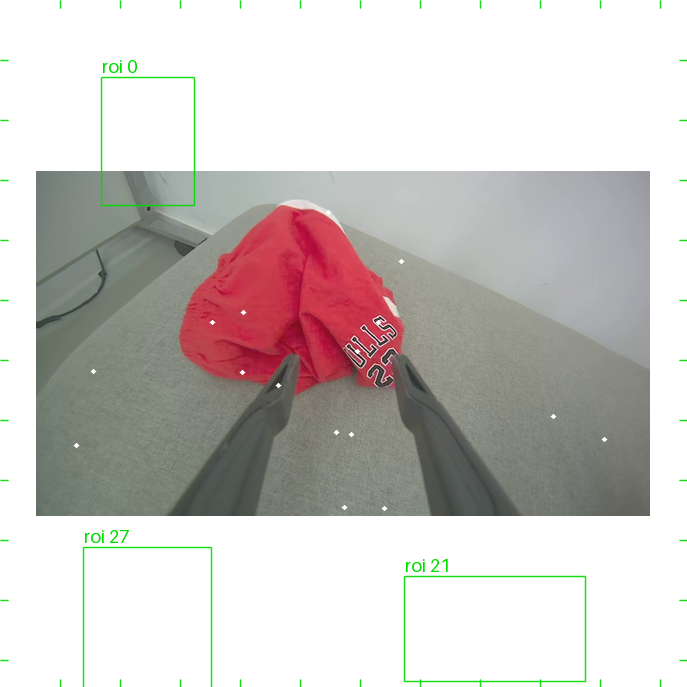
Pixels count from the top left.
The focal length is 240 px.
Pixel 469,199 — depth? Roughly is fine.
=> Roughly 18 in
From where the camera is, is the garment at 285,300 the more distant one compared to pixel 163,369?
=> No
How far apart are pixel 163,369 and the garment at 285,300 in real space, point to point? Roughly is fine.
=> Roughly 5 in
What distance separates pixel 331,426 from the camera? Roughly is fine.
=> Roughly 8 in
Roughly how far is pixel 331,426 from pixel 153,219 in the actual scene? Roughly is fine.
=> Roughly 34 in
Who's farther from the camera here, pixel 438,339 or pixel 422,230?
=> Pixel 422,230
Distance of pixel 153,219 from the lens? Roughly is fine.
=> Roughly 27 in
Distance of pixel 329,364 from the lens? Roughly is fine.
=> Roughly 7 in
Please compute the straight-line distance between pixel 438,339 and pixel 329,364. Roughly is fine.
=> Roughly 6 in
